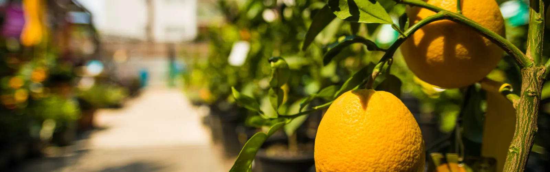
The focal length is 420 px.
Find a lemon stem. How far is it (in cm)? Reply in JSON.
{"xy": [398, 44], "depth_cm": 31.0}
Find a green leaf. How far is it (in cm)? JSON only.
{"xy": [345, 44], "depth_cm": 35.4}
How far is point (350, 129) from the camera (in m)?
0.303
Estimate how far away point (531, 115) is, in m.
0.288
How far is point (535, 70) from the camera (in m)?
0.293
